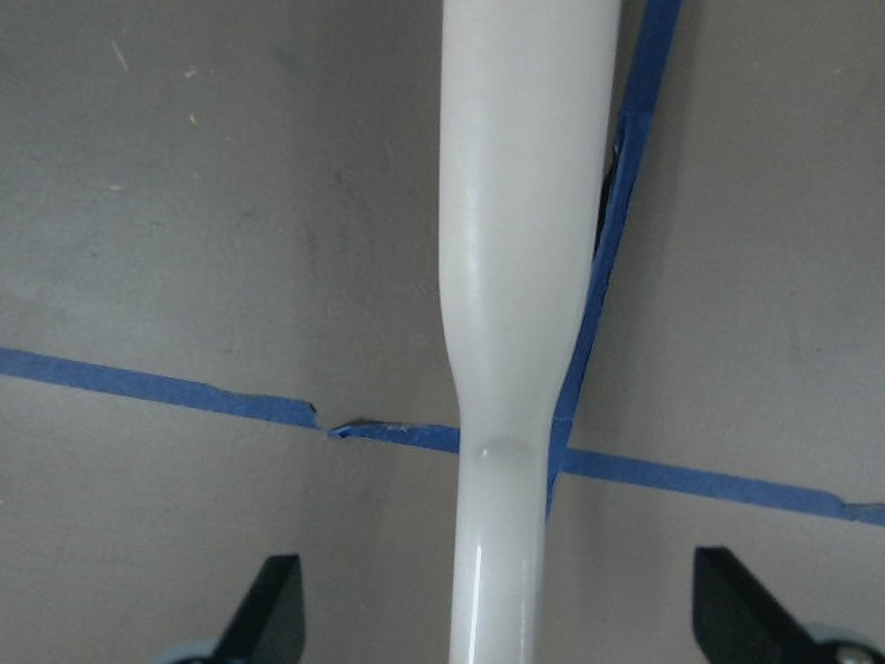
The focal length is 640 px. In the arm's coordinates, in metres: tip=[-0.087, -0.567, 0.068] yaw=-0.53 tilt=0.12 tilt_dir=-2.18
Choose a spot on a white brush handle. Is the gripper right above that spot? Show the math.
White brush handle: at (527, 62)
Where the gripper would land: (493, 565)
Offset right in the image: about 0.008 m
Offset up in the image: about 0.118 m
Image right, in the arm's axes = (cos(yaw), sin(yaw)) = (cos(-0.53), sin(-0.53)) = (0.863, -0.506)
Image up, in the arm's axes = (-sin(yaw), cos(yaw)) = (0.506, 0.863)
Move = offset right * image right + offset up * image up = 0.008 * (0.863, -0.506) + 0.118 * (0.506, 0.863) = (0.067, 0.098) m
Goal = tip + move = (-0.087, -0.567) + (0.067, 0.098) = (-0.020, -0.469) m
Length of the move = sqrt(0.067^2 + 0.098^2) = 0.119 m
Lined up (within 0.02 m)? 0.119 >= 0.02, so no
